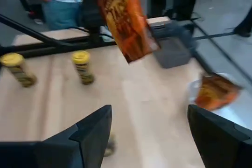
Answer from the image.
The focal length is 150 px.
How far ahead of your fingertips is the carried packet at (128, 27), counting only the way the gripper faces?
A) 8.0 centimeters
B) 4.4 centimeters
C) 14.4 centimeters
C
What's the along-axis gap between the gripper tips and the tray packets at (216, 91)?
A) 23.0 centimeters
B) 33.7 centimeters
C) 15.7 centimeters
A
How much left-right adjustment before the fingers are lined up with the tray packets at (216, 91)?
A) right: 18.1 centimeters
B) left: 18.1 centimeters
A
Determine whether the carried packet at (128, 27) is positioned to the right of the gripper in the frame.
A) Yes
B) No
B
